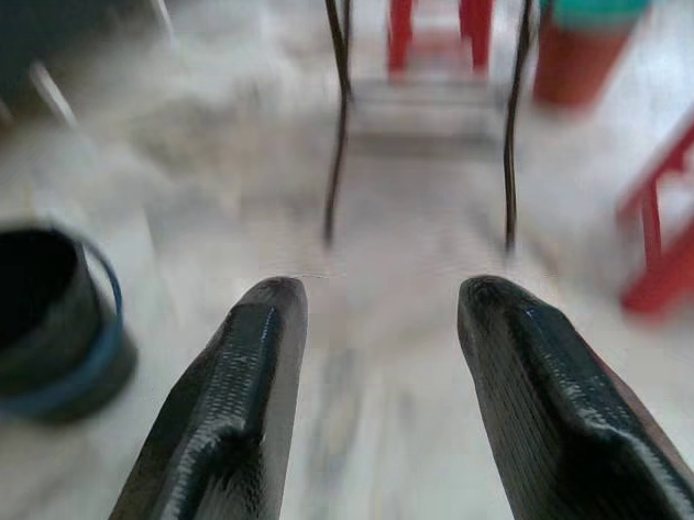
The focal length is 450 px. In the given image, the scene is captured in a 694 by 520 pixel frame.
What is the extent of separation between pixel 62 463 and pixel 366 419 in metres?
0.576

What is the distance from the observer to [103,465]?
81.6 cm

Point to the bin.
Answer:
(45, 327)

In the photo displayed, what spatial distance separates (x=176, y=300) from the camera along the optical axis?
941 mm

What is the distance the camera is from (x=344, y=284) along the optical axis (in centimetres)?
93.7

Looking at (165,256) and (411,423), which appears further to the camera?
(165,256)

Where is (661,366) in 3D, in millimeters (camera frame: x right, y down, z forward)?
(585, 199, 817)

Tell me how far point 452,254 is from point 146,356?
0.664 meters

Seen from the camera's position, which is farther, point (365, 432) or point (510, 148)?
point (510, 148)

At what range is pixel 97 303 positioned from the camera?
76.1cm

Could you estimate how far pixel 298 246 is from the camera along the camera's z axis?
1.009 meters

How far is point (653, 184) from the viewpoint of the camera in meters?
0.908

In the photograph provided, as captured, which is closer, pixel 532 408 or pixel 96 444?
pixel 532 408

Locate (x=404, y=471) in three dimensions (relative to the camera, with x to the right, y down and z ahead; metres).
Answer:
(0.092, 0.341, 0.715)

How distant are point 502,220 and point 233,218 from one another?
63.6 cm

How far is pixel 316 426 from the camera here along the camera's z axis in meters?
0.768

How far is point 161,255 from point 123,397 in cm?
32.1

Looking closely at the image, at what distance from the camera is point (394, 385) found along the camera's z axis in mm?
804
